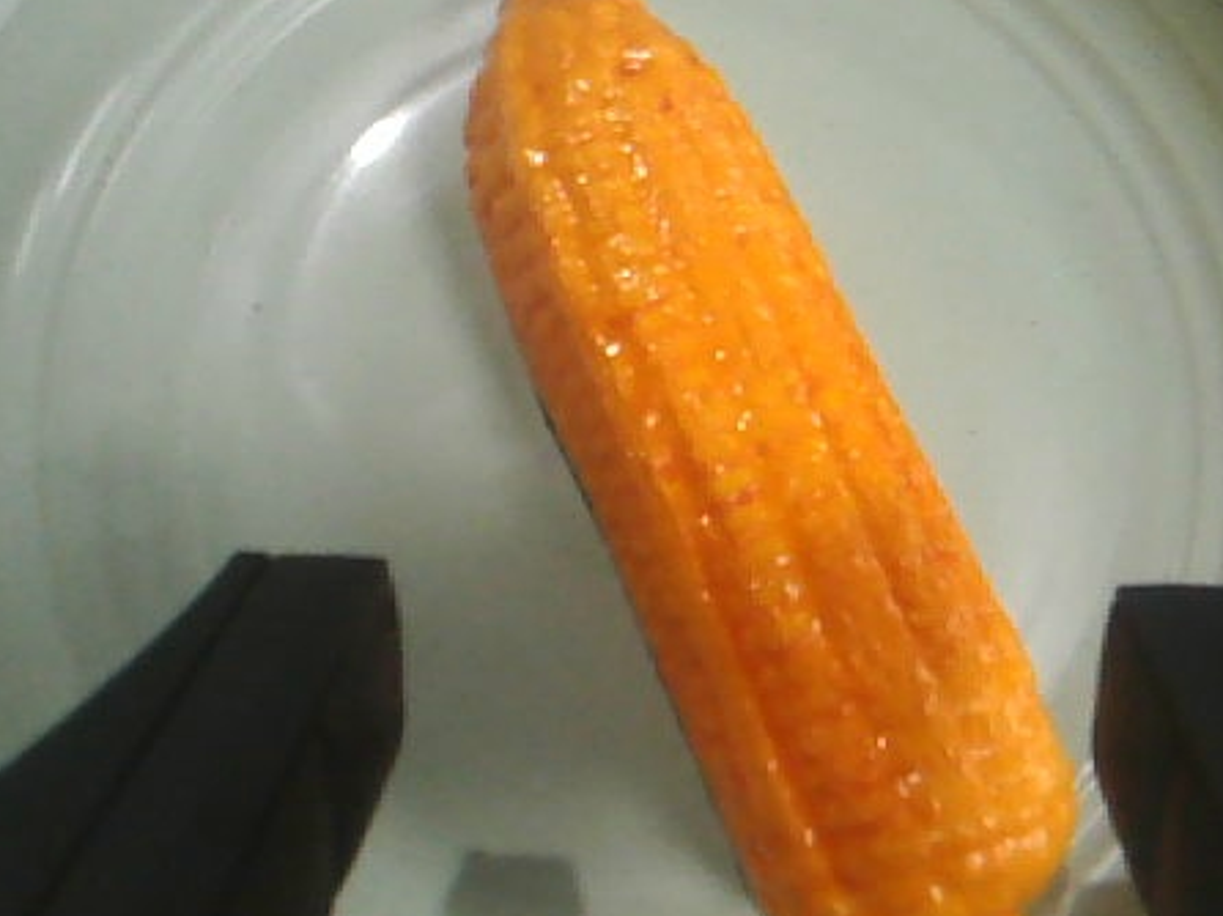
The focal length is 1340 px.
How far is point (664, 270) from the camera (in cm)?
16.4
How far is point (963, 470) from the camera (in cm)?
20.3
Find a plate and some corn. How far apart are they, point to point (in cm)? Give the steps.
Plate: at (204, 327), depth ≈ 18.6 cm
Corn: at (837, 648), depth ≈ 15.4 cm
Gap across the image ≈ 9.3 cm
Depth gap = 18.6 − 15.4 = 3.2 cm
Distance = √(gap across the image² + depth gap²) = √(9.3² + 3.2²) = 9.8 cm
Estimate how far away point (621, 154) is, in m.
0.168
